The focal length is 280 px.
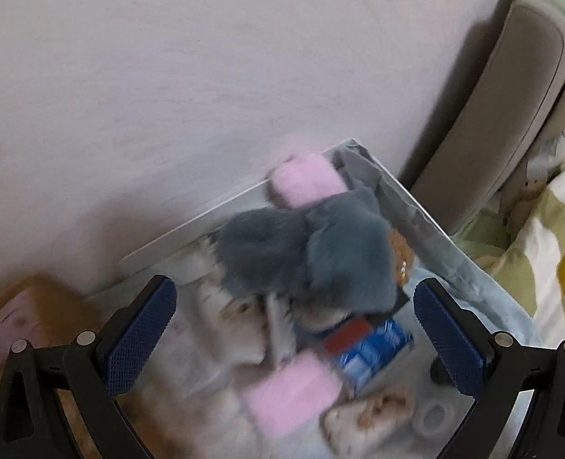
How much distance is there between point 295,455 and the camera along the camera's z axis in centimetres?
18.5

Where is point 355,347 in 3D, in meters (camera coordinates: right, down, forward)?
(0.063, 0.105, 0.229)

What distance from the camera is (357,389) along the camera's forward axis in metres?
0.214

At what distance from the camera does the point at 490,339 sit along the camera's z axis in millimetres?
62

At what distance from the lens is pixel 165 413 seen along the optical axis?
19.9 centimetres

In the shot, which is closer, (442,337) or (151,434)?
(442,337)

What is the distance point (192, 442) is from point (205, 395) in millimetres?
50

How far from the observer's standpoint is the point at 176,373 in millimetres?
218

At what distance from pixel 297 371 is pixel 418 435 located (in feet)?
0.464

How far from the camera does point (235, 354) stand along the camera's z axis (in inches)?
8.38

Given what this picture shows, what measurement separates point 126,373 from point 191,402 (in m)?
0.177

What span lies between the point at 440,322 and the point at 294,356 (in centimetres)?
16.5

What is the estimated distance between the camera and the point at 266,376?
215 mm

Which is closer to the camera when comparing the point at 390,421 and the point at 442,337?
the point at 442,337

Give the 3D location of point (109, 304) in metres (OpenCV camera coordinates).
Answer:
(-0.184, 0.081, 0.251)

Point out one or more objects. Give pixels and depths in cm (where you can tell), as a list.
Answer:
- grey plush toy (310, 254)
- blue-and-white box (370, 351): 22.8 cm
- pink block (307, 182)

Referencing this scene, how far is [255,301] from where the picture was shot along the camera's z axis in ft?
0.778

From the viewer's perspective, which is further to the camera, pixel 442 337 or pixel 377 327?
pixel 377 327
